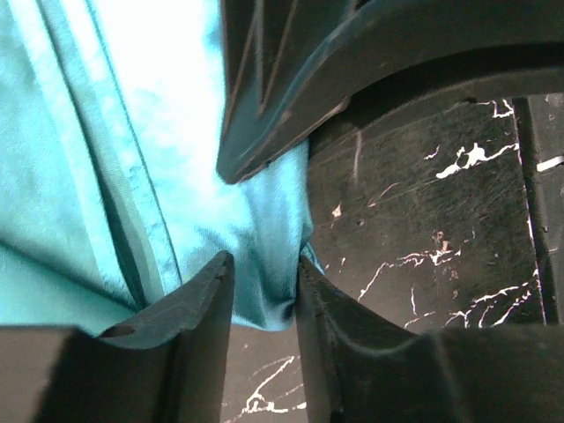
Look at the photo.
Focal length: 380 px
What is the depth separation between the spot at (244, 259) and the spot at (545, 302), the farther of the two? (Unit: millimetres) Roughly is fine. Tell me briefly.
Around 62 millimetres deeper.
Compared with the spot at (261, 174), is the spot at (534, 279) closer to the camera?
no
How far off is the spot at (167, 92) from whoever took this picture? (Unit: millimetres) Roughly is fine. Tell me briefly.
148 millimetres or so.
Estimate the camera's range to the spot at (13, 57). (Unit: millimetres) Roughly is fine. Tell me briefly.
134 millimetres, roughly.
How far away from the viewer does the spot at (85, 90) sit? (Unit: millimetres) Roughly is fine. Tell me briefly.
Around 143 millimetres.
